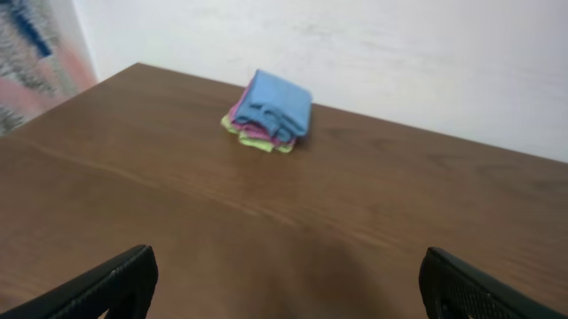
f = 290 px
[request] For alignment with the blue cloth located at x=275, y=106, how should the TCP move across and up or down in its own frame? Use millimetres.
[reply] Left by 17 mm / down by 52 mm
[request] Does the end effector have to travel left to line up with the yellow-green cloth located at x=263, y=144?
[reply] Yes
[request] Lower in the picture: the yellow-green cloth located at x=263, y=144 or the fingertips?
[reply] The fingertips
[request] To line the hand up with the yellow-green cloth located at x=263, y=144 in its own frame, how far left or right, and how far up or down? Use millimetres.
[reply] Left by 41 mm / down by 128 mm
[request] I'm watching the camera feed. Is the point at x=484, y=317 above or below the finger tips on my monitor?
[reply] Below
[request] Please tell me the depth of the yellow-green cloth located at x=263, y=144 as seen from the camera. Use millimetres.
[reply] 509 mm
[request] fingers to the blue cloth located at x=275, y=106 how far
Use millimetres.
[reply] 375 mm
